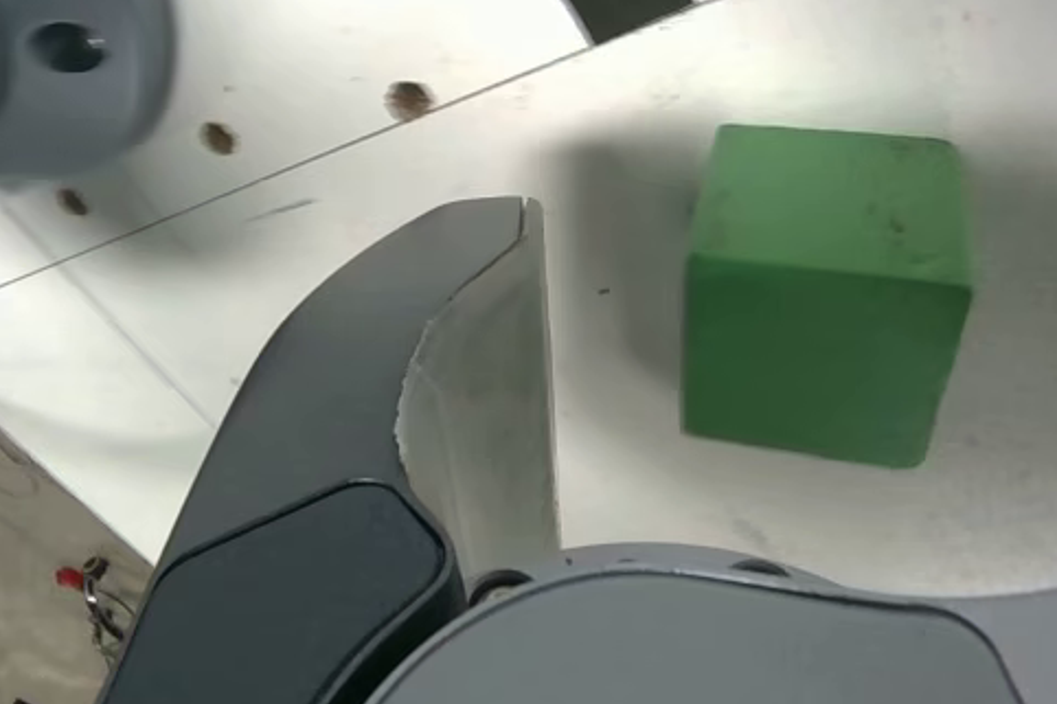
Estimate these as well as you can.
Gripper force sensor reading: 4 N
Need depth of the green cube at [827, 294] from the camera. Close to 12.2 centimeters.
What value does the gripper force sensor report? It reports 4 N.
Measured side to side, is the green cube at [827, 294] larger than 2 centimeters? yep
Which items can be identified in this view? The view contains a green cube, a white surface with holes, a grey gripper finger, a rounded grey object and a small red item with wires.
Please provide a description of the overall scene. A grey gripper finger extends over a white surface, with a green cube resting to its right. The surface has a thin seam and several round holes toward the upper left. A rounded grey object is partly visible in the upper left corner, and a small red item with wires appears at the lower left.
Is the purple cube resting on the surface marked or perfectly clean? The cube is green rather than purple, and it has a few dark marks on its upper face.
